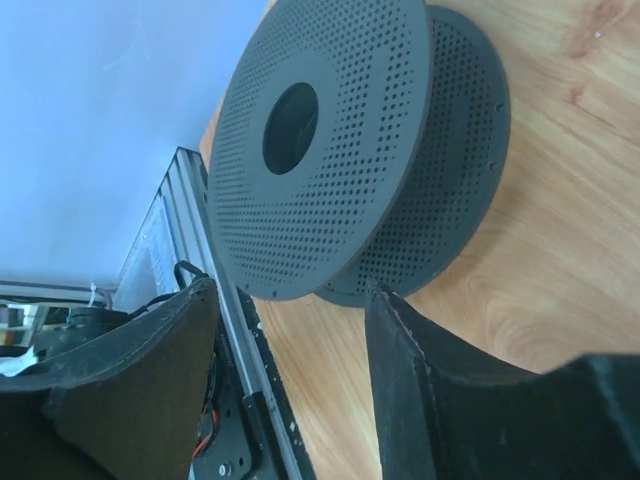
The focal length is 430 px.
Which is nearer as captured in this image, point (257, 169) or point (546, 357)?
point (546, 357)

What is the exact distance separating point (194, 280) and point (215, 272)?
3.3 cm

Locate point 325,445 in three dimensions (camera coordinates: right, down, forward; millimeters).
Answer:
(3, 132, 275)

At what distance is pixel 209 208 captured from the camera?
0.306m

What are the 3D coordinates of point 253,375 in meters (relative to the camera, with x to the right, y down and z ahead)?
(-0.055, 0.112, 0.353)

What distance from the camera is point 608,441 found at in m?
0.033

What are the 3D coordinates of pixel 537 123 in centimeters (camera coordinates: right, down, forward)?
(10.1, -5.4, 20.2)

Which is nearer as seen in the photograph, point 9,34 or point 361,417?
point 361,417

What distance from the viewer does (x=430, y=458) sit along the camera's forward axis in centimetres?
6.7

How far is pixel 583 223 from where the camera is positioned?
0.181 meters

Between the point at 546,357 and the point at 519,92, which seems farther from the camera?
the point at 519,92

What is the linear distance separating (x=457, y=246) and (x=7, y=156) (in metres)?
0.521

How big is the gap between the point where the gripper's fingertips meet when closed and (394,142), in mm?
78

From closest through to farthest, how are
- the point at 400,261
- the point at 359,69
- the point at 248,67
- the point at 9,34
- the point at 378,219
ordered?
the point at 378,219, the point at 359,69, the point at 400,261, the point at 248,67, the point at 9,34

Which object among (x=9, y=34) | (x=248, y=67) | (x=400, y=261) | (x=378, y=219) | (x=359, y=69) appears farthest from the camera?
(x=9, y=34)

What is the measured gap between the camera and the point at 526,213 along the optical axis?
200 mm

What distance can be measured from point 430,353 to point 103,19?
49.1 centimetres

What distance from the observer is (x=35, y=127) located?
18.77 inches

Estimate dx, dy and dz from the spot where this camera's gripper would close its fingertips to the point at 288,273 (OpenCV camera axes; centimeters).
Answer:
(-0.5, 0.0, 7.3)

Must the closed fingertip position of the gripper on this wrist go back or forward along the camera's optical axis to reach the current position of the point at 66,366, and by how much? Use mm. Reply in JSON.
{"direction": "back", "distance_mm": 77}

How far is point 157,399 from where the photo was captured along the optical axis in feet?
0.282

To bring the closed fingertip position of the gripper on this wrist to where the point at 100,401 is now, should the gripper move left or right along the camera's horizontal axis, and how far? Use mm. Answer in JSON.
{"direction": "left", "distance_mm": 21}

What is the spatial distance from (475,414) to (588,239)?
0.528ft

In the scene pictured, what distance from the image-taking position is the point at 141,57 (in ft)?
1.535

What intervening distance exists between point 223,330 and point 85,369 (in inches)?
12.92

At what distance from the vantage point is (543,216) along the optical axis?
0.636 ft
